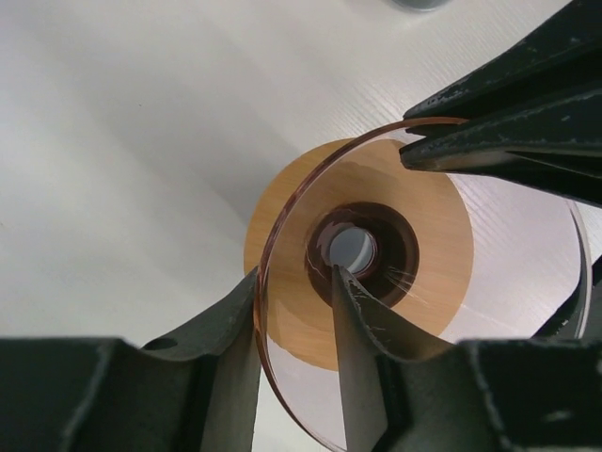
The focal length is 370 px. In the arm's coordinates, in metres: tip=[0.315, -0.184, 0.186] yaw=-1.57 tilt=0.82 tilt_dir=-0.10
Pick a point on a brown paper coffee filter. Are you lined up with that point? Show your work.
Brown paper coffee filter: at (371, 174)
Spot straight below the gripper: (295, 260)
Gap right in the image ≈ 0.038 m
Gap up in the image ≈ 0.041 m
Image right, in the arm's axes = (cos(yaw), sin(yaw)) = (cos(-1.57), sin(-1.57)) = (0.001, -1.000)
Image up, in the arm's axes = (-sin(yaw), cos(yaw)) = (1.000, 0.001)
Move = gap right × image right + gap up × image up = 0.038 × (0.001, -1.000) + 0.041 × (1.000, 0.001) = (0.041, -0.038) m
New position = tip + move = (0.315, -0.184) + (0.041, -0.038) = (0.356, -0.222) m
Distance to move = √(0.041² + (-0.038)²) = 0.056 m
Lined up (within 0.02 m)? 0.056 ≥ 0.02, so no
